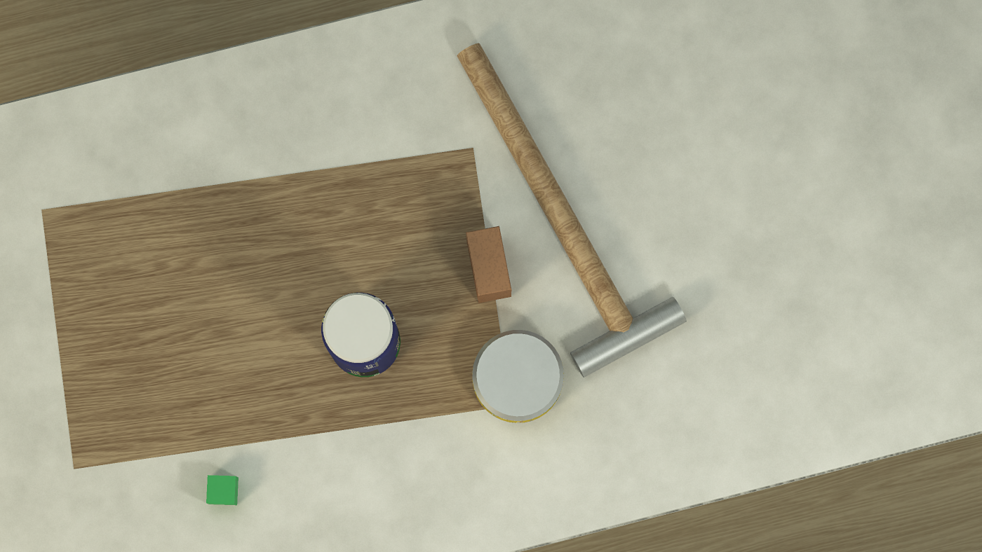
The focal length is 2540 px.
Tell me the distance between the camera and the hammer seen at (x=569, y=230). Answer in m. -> The hammer seen at (x=569, y=230) sits about 2.38 m away.
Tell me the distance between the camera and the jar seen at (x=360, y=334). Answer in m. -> The jar seen at (x=360, y=334) sits about 2.26 m away.
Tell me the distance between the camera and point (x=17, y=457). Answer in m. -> Point (x=17, y=457) sits about 2.38 m away.
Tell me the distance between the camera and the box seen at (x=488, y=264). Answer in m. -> The box seen at (x=488, y=264) sits about 2.34 m away.
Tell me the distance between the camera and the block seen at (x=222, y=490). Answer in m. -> The block seen at (x=222, y=490) sits about 2.35 m away.
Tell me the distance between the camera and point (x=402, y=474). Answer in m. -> Point (x=402, y=474) sits about 2.38 m away.
